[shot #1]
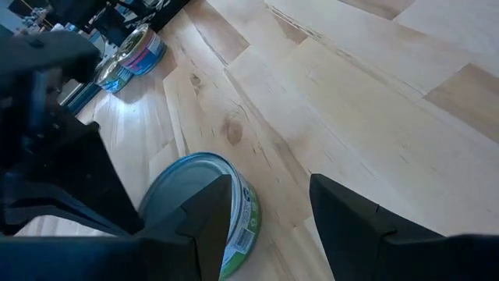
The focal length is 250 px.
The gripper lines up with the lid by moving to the left.
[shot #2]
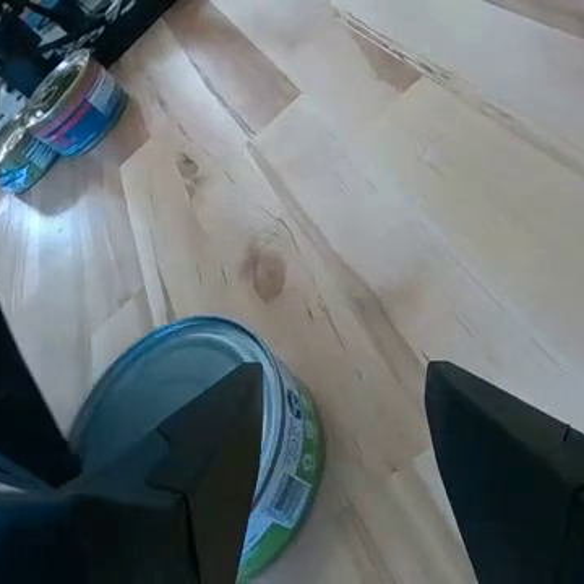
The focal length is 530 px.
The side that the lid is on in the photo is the left.
